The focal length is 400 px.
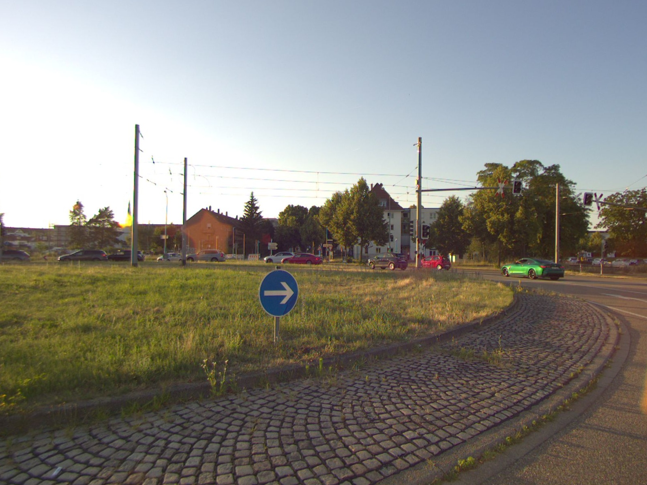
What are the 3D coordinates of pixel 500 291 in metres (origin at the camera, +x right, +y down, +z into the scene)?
(5.32, 1.41, 11.98)

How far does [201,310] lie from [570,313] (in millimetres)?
8032

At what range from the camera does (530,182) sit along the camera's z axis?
1945 inches

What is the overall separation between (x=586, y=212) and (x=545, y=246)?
23.5 ft

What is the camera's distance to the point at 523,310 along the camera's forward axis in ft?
30.9

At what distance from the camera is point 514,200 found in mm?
44004

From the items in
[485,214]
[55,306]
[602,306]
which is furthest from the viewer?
[485,214]

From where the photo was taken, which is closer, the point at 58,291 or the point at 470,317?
the point at 470,317

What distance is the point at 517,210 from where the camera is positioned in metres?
42.7

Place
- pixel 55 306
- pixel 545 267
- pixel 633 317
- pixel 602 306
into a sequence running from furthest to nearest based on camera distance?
pixel 545 267 > pixel 602 306 > pixel 633 317 > pixel 55 306

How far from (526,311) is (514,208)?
38.9m

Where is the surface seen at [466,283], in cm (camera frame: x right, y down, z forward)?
(549, 149, 1529)

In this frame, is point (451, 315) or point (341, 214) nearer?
point (451, 315)

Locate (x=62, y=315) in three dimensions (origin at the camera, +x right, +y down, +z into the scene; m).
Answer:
(-4.08, 1.10, 6.23)

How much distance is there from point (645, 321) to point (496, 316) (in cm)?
345

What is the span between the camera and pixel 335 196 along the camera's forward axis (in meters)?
69.3

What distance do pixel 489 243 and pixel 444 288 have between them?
52.4m

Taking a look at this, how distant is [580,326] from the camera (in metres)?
7.53

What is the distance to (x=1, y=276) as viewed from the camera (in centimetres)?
1126

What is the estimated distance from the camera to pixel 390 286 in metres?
13.3

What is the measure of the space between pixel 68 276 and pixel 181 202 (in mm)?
22079

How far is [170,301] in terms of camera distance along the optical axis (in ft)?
25.7

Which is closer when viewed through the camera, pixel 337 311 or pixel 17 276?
pixel 337 311
